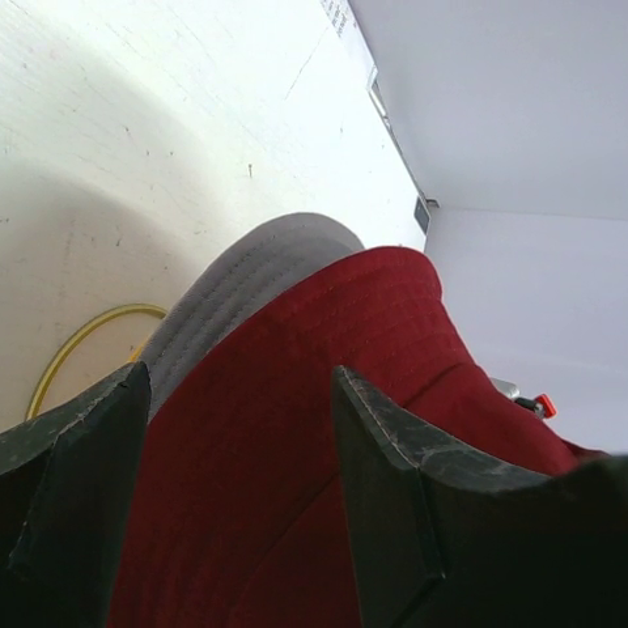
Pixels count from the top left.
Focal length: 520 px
Input: How big is the gap between the gripper tips and the dark red hat at (236, 542)? Give it in inches.
Output: 2.1 inches
